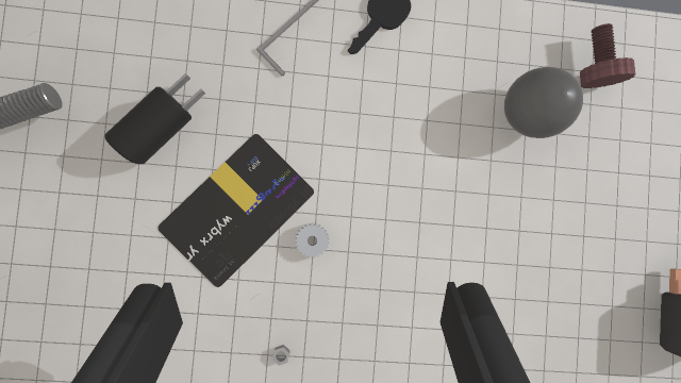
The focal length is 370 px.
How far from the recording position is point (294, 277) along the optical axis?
0.770 feet

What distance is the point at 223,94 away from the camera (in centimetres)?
23.6

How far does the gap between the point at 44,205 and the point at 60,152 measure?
3.4 cm

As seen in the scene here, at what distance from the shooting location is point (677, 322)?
23.1 centimetres

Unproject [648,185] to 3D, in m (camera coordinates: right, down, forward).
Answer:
(0.211, -0.004, 0.254)

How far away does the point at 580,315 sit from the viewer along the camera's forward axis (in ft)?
0.81

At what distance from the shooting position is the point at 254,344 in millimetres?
231

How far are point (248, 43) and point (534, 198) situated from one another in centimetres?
21.4

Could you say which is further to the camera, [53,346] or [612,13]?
[612,13]

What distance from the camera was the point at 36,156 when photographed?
227 millimetres

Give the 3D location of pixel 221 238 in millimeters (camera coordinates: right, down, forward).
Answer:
(-74, 30, 232)

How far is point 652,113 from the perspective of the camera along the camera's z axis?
0.842ft

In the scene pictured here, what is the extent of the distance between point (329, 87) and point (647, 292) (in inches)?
10.01

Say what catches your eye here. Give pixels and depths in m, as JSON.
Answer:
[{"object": "nut", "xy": [279, 360], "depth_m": 0.229}, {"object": "gear", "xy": [315, 247], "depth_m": 0.229}, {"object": "bolt", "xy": [605, 62], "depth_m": 0.229}, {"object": "card", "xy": [236, 210], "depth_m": 0.233}, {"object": "ball", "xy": [543, 102], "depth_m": 0.210}, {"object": "plug", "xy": [151, 123], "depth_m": 0.208}]

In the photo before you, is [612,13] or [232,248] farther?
[612,13]

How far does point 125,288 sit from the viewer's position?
22.7cm

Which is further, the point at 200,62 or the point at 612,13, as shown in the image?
the point at 612,13

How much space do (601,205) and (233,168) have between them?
246mm
